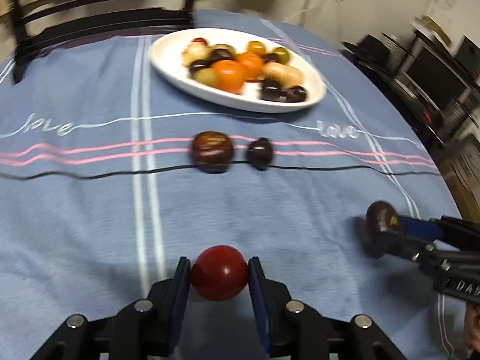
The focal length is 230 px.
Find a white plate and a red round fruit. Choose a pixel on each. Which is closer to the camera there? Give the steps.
White plate: pixel (165, 51), depth ≈ 27.8 cm
Red round fruit: pixel (219, 273), depth ≈ 11.1 cm
Comparison: 11.1 < 27.8
Closer: red round fruit
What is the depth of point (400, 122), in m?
0.34
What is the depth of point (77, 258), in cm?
14.2
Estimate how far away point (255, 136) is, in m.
0.24
